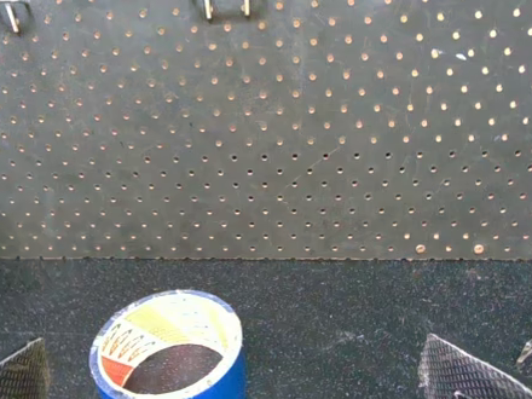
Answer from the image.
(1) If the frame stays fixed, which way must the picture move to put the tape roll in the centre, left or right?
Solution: Right
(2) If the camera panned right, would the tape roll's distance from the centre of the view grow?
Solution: Yes
